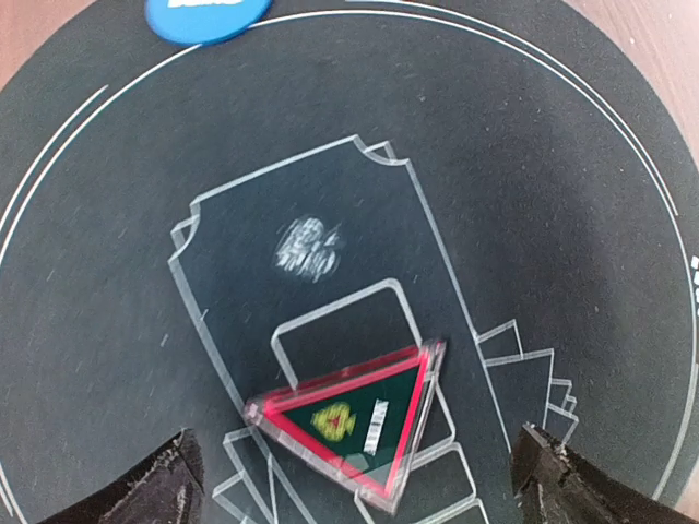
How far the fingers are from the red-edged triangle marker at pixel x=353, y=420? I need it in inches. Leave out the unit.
1.0

